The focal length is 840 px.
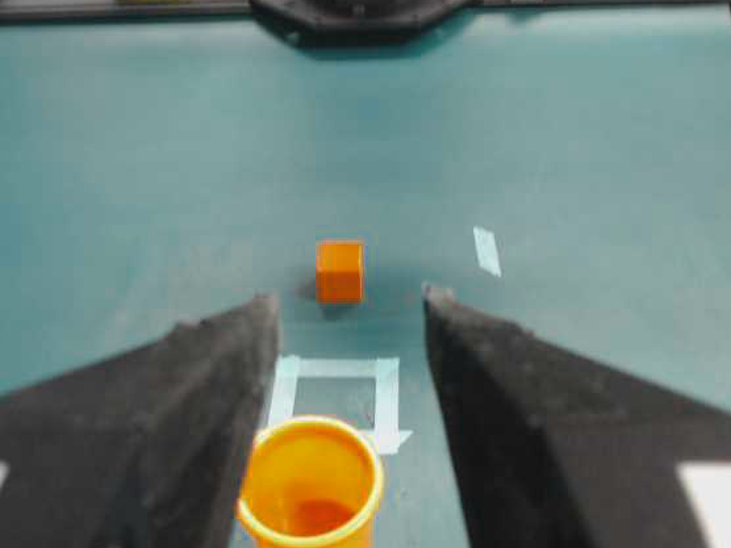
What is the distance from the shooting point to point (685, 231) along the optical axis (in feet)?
1.705

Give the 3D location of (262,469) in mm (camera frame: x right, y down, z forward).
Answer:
(-42, 80, 338)

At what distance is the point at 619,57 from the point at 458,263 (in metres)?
0.325

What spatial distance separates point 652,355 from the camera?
43.5cm

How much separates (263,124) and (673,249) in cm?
31.0

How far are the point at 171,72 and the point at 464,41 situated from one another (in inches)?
10.19

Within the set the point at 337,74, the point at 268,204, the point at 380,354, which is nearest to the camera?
the point at 380,354

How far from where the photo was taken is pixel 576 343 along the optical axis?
44.4 centimetres

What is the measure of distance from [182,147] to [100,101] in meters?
0.109

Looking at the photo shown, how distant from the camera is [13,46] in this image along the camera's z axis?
0.757 metres

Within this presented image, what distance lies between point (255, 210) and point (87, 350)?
0.151 meters

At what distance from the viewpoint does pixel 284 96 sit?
0.670 metres

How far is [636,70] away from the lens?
69.7 centimetres

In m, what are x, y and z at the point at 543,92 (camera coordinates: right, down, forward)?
(0.141, -0.144, 0.669)

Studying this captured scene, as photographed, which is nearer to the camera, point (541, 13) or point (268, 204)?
point (268, 204)

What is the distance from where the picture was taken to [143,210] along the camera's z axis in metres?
0.547

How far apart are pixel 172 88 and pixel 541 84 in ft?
0.983

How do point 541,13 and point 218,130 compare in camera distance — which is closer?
point 218,130

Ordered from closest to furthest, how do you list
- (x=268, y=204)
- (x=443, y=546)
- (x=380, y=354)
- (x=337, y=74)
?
(x=443, y=546) → (x=380, y=354) → (x=268, y=204) → (x=337, y=74)

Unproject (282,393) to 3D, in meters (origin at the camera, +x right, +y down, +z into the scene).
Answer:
(-0.042, 0.060, 0.419)

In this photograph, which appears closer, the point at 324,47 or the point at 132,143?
the point at 132,143

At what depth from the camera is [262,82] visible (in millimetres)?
693

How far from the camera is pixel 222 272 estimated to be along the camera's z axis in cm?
49.5
